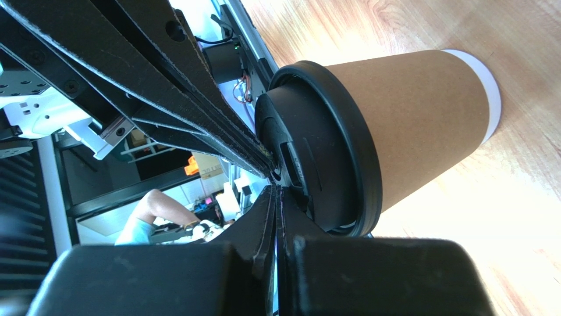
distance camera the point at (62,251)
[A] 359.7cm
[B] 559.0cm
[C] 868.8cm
A
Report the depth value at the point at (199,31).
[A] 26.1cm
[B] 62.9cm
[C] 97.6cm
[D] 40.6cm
B
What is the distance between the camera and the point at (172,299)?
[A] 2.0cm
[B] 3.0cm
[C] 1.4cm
B
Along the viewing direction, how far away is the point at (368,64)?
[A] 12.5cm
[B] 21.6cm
A
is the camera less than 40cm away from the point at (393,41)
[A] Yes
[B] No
A
